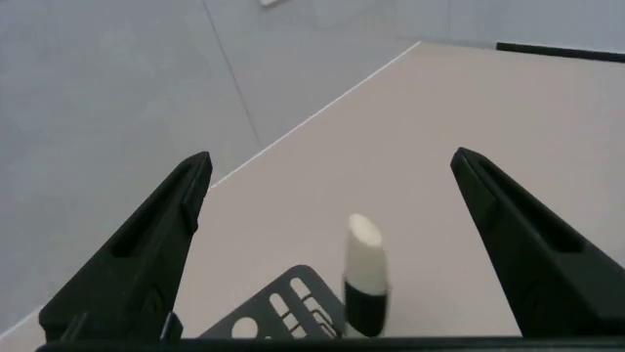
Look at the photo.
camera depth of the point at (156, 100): 39 centimeters
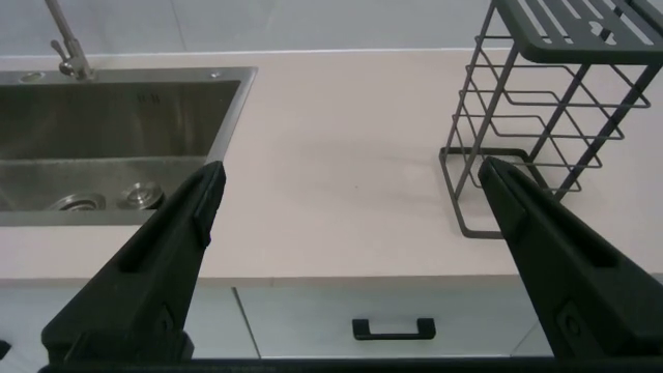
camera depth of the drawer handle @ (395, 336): 40 centimeters
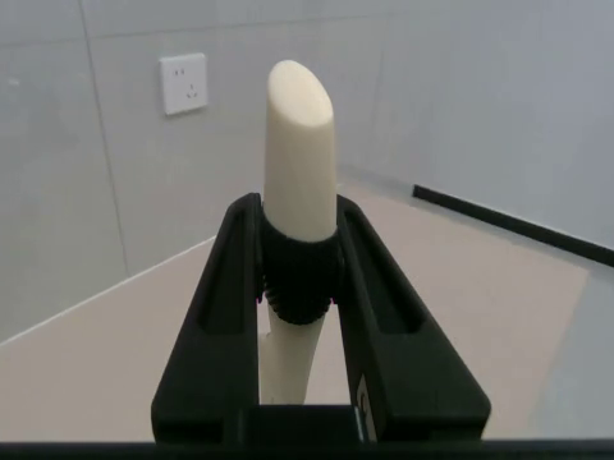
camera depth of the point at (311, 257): 9 centimeters
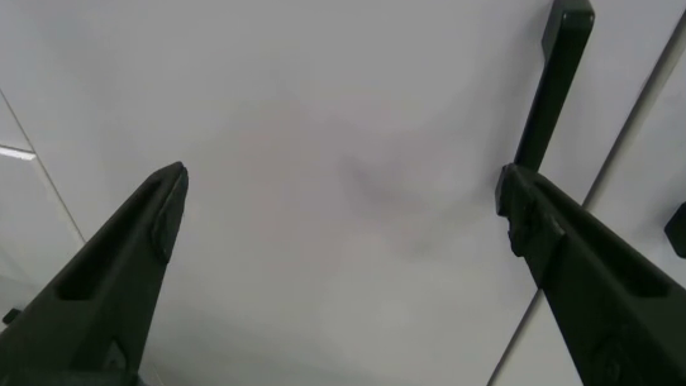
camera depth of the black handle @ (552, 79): 17 centimeters
